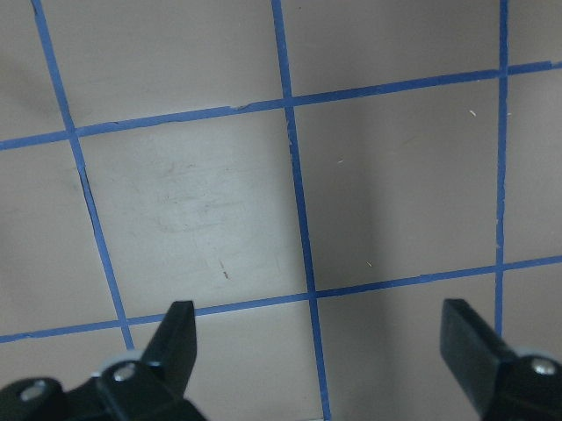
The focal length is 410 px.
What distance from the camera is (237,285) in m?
0.503

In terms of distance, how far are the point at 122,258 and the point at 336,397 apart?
335 millimetres

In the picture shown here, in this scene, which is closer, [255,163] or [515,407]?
[515,407]

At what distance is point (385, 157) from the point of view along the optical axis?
467 millimetres

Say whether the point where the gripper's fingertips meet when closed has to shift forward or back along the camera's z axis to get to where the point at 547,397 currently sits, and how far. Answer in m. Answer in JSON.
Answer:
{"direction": "back", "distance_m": 0.072}

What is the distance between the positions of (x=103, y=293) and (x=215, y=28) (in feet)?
1.092

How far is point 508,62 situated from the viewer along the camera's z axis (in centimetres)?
44.6

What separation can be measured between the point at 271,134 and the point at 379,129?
0.120m

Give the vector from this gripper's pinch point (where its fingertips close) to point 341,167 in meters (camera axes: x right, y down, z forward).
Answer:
(0.049, -0.086, 0.309)

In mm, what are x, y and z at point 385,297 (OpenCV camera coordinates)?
(122, 112, 517)

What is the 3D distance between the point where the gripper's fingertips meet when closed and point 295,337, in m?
0.388

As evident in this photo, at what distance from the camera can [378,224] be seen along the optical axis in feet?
1.606

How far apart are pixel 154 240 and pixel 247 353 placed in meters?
0.188

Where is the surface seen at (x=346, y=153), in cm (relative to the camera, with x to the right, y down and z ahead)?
(6.6, -6.3, 46.4)

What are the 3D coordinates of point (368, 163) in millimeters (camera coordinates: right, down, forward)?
(91, -52, 468)

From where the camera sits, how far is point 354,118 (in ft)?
1.489

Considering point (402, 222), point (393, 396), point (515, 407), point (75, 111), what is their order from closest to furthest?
1. point (515, 407)
2. point (75, 111)
3. point (402, 222)
4. point (393, 396)

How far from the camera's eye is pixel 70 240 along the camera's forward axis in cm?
47.7

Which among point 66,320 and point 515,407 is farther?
point 66,320

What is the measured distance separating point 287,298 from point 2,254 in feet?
1.114

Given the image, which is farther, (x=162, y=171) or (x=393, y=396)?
(x=393, y=396)

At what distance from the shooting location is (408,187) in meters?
0.478

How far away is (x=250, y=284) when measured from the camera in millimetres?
503

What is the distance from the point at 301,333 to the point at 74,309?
28.2 centimetres

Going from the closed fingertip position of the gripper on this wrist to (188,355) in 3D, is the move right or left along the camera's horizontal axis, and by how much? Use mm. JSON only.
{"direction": "left", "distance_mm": 44}

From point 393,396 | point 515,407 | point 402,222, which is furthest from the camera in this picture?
point 393,396

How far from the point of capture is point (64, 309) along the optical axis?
1.642 feet
